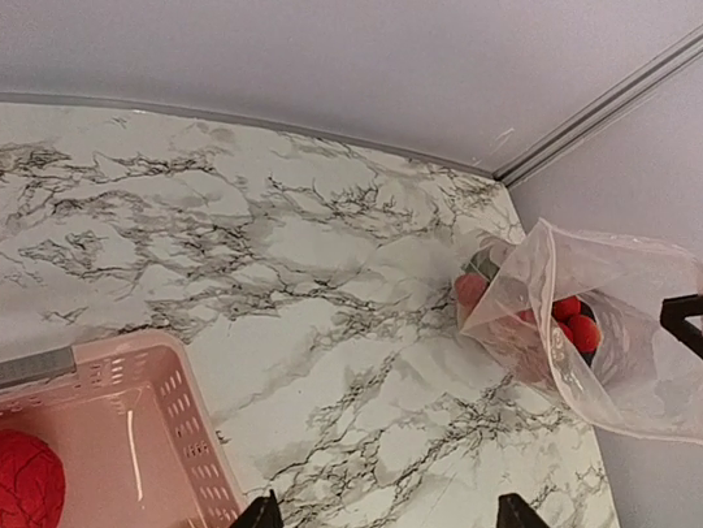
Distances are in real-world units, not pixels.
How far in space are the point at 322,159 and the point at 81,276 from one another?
11.98 inches

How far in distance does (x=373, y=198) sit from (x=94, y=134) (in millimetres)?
323

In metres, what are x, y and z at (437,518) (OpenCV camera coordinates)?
(0.080, 0.246, 0.370)

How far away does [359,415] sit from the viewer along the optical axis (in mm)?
382

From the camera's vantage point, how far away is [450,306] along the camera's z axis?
0.516 m

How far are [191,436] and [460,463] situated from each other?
291mm

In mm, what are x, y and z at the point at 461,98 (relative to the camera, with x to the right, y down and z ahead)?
(147, -227, 557)

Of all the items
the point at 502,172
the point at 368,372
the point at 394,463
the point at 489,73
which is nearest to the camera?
the point at 394,463

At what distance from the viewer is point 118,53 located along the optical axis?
13.92 inches

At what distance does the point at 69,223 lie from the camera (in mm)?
311

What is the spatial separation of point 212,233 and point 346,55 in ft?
0.792

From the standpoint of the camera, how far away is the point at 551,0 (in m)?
0.411

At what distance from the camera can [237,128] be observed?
0.457 meters

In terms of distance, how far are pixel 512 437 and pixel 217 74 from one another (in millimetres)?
533

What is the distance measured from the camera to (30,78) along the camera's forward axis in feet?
1.079

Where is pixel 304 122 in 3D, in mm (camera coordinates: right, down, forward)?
(-60, -177, 532)

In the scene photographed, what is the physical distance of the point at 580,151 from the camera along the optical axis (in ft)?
2.163

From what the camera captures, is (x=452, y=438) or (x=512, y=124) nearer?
(x=452, y=438)

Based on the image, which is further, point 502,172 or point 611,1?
point 502,172

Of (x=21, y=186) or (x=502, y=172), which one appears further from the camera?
(x=502, y=172)

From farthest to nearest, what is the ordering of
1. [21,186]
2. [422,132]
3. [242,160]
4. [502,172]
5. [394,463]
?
[502,172] > [422,132] > [242,160] > [394,463] > [21,186]

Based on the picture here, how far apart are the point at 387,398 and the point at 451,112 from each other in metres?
0.399

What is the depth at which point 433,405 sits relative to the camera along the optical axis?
17.10 inches
